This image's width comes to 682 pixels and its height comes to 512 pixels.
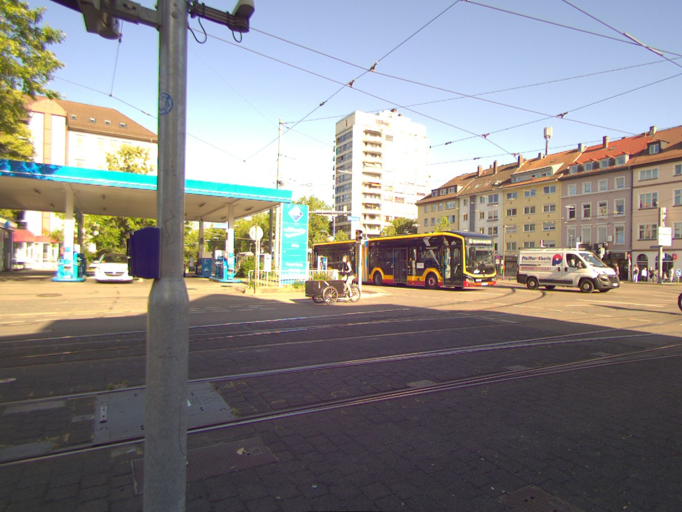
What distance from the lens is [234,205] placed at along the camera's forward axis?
28369 mm

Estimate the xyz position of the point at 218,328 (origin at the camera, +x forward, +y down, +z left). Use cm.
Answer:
(814, 134, 235)

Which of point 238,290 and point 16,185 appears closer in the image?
point 238,290

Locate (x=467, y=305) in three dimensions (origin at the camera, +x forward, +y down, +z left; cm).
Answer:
(1274, 146, -387)

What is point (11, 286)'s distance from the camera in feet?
53.8

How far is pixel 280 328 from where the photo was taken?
817 cm

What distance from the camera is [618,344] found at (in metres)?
7.04

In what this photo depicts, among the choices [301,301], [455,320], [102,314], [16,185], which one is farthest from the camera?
[16,185]

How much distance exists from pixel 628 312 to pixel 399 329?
7.93 meters

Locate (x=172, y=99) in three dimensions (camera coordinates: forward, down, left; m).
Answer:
(1.68, -0.59, 0.66)

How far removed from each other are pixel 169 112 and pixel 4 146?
212ft

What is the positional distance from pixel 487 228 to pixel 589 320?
2728 inches

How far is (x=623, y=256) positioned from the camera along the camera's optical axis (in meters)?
51.4

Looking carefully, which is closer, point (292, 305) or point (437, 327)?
point (437, 327)

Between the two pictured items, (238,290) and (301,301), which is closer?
(301,301)

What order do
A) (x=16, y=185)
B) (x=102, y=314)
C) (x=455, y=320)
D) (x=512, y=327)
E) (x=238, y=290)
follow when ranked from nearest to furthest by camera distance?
(x=512, y=327) < (x=455, y=320) < (x=102, y=314) < (x=238, y=290) < (x=16, y=185)

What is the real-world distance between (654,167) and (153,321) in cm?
6176

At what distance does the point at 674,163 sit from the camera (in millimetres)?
49968

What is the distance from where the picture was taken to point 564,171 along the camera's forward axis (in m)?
61.6

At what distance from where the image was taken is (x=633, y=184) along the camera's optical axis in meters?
53.7

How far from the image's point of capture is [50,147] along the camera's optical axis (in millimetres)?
49452

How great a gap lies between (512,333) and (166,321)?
282 inches

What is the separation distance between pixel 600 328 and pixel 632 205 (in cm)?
5604
